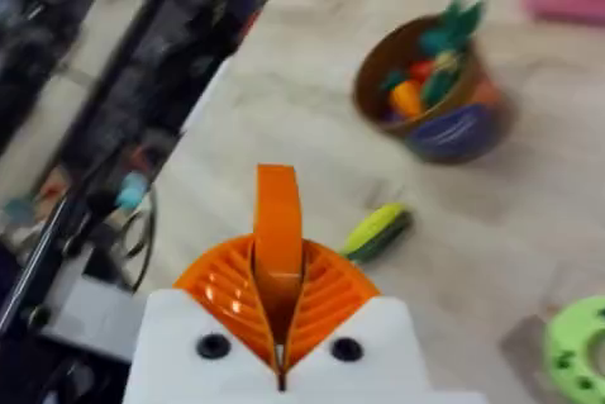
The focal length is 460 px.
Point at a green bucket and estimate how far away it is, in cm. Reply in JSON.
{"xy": [434, 88], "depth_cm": 44.6}
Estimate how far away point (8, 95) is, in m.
3.086
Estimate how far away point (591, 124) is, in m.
0.428
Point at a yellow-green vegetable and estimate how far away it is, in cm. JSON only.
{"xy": [377, 231], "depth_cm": 50.8}
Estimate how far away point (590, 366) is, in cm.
34.1
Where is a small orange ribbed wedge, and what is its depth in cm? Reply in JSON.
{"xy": [279, 202], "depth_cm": 18.5}
